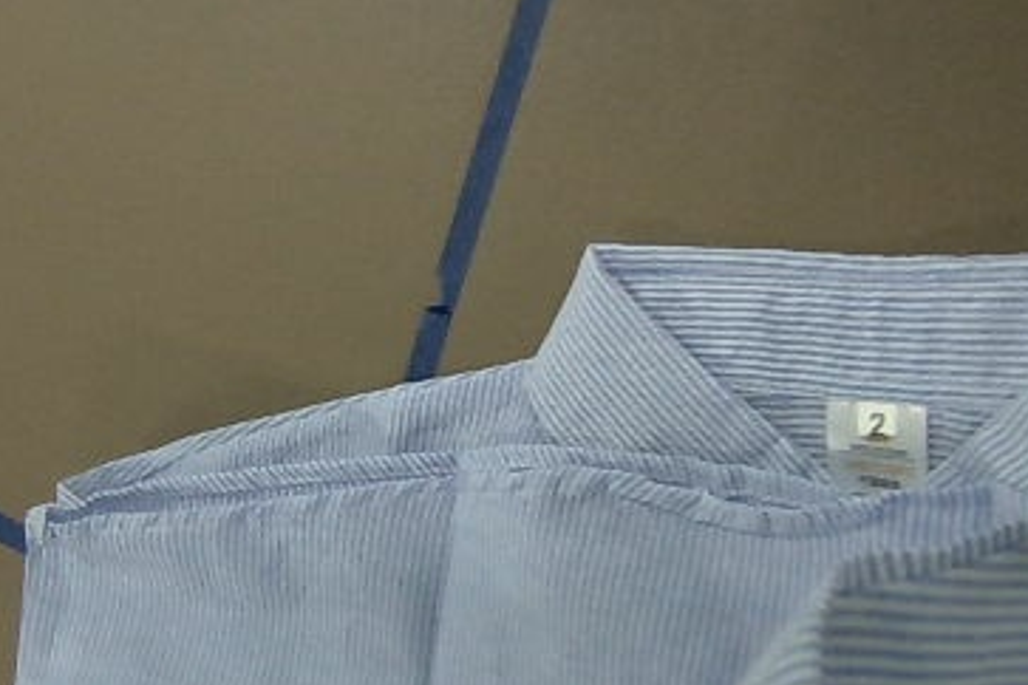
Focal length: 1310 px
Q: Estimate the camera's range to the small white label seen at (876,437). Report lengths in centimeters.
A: 31.8 cm.
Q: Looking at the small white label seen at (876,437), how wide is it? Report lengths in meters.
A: 0.022 m.
